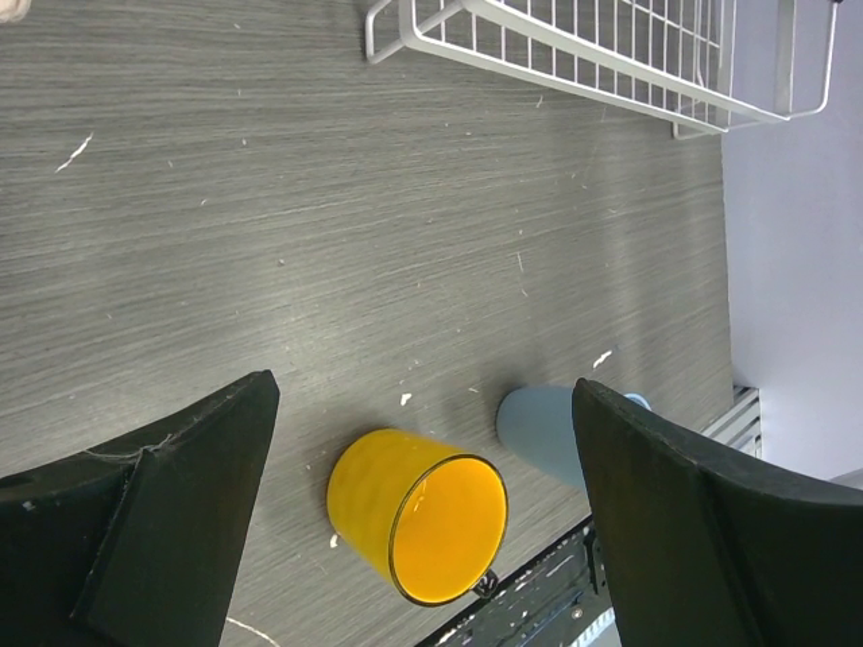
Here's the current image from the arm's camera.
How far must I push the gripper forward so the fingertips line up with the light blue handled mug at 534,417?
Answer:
11.8 centimetres from the fingertips.
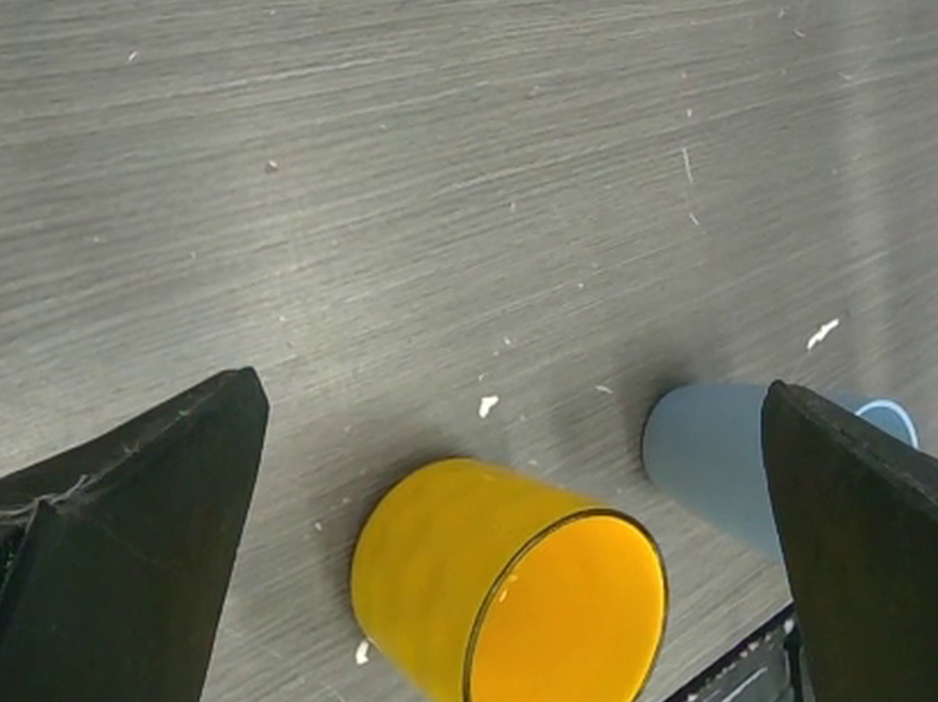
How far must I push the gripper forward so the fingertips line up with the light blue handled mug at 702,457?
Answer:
10.9 centimetres from the fingertips.
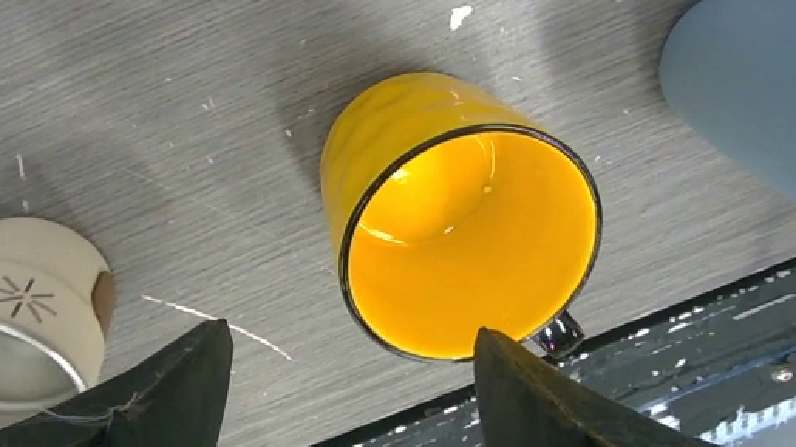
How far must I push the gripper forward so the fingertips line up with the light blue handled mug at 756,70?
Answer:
9.8 centimetres from the fingertips.
